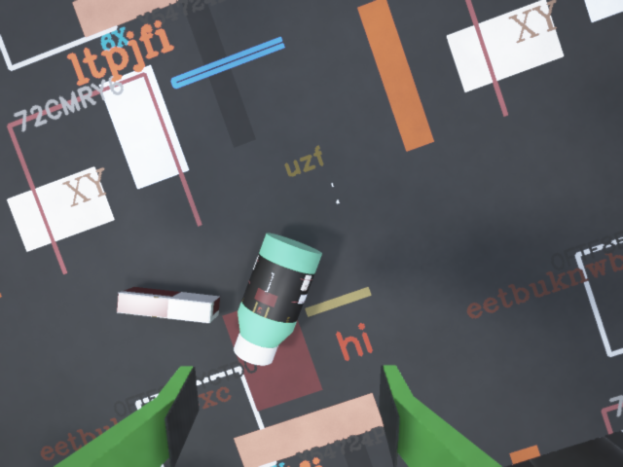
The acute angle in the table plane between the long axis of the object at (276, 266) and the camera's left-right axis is 70 deg.
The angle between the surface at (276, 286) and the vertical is 90 deg.
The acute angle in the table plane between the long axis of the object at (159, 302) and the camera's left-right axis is 6 deg.
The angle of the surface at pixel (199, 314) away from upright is 90 deg.
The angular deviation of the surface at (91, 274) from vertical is 90 deg.
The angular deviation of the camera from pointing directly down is 3 deg.
